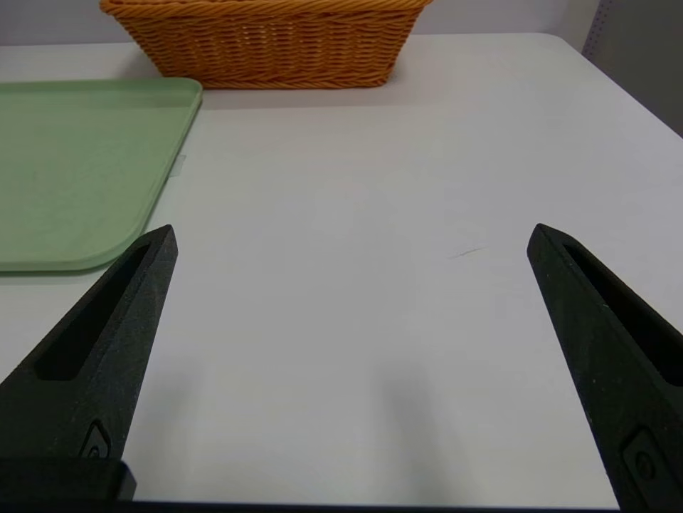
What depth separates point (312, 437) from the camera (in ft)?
0.612

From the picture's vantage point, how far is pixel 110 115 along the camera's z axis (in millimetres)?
396

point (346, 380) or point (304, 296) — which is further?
point (304, 296)

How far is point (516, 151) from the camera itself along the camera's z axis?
1.179 ft

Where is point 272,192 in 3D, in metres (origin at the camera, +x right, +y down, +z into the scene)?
(-0.048, -0.044, 0.316)

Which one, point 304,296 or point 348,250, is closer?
point 304,296

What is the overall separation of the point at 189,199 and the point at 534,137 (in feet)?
0.890

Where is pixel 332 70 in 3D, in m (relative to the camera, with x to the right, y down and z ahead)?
(-0.009, -0.174, 0.433)

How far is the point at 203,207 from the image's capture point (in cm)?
30.2

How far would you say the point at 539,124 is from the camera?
394 mm

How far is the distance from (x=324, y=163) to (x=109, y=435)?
287mm

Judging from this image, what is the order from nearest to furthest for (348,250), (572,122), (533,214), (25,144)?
(348,250), (533,214), (25,144), (572,122)

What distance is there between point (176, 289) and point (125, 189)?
0.112 metres

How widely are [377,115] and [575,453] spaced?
0.984 feet

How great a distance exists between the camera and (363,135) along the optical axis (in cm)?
37.8

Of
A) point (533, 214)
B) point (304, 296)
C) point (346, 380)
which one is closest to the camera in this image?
point (346, 380)

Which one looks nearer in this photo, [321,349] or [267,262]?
[321,349]

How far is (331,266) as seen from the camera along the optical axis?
26.3cm

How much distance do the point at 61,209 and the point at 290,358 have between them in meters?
0.198

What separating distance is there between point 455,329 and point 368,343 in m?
0.044

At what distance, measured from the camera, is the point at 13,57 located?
0.515 metres

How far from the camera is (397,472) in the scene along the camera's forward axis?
178 mm

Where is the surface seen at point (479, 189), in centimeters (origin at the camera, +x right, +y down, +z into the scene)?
(9.3, -4.5, 32.1)
